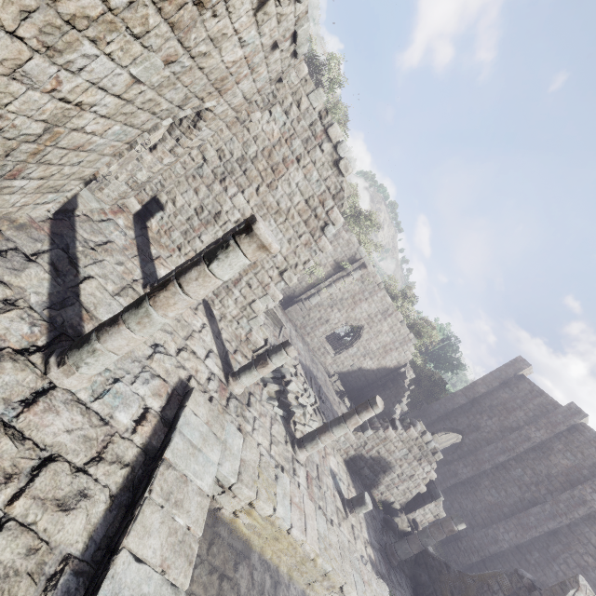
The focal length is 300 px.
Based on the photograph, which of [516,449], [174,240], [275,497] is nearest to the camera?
[275,497]

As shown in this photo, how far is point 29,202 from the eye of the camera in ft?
18.5

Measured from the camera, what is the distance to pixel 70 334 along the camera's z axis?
525cm

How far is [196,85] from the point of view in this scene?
5801mm

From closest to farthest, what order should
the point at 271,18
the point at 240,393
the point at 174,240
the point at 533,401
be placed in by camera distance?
the point at 271,18 → the point at 240,393 → the point at 174,240 → the point at 533,401

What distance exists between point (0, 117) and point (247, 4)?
12.5 ft

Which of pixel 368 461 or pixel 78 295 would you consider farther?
pixel 368 461

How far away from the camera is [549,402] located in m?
23.4

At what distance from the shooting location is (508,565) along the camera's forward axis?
1897 centimetres

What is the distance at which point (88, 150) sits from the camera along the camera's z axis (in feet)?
17.6

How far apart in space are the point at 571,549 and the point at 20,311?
1145 inches

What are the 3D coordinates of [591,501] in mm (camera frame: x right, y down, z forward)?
(18394, 12739, 18656)

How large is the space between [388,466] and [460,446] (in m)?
14.2

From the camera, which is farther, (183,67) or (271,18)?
(271,18)

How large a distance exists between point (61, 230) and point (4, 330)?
120 inches

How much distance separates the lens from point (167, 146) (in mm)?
7938

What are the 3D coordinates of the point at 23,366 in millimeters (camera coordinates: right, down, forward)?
(-3954, 987, 4297)

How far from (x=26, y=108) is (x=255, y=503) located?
25.3 feet

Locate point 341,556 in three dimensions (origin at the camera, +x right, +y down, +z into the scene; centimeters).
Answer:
(121, 720, 830)

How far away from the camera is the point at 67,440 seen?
4219mm

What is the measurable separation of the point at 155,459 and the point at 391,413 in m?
19.0

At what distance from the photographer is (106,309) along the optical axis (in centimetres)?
634

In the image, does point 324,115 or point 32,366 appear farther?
point 324,115
